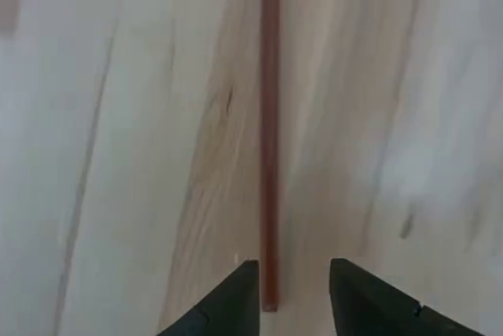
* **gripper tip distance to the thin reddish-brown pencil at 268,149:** 6 centimeters.
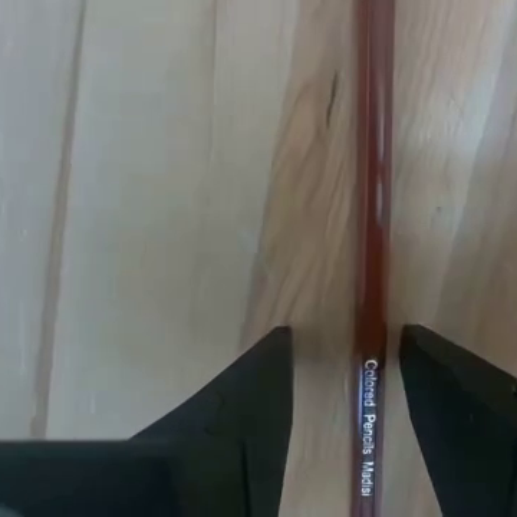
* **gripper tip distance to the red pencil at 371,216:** 3 centimeters.
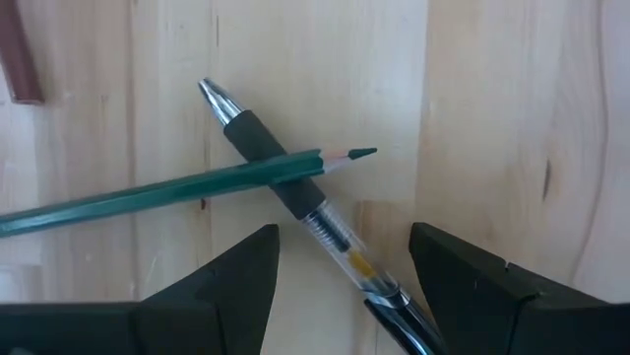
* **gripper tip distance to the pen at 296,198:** 2 centimeters.
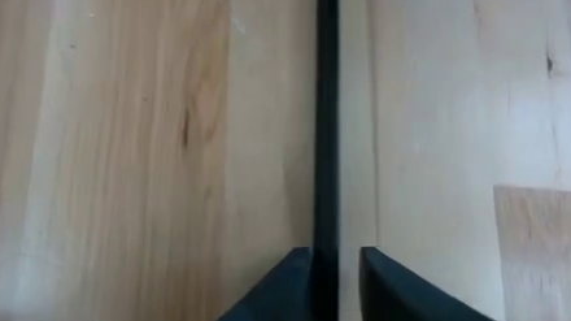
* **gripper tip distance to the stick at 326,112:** 4 centimeters.
